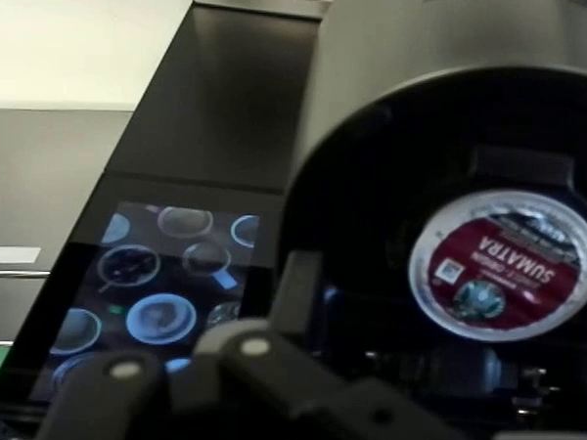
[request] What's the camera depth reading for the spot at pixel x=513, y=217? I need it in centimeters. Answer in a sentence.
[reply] I'd estimate 17.3 centimeters.
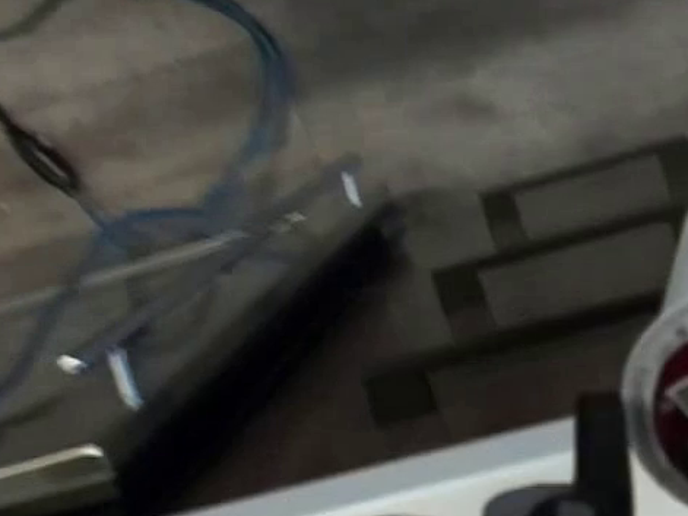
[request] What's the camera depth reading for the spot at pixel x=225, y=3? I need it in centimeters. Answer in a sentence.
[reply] I'd estimate 141.2 centimeters.
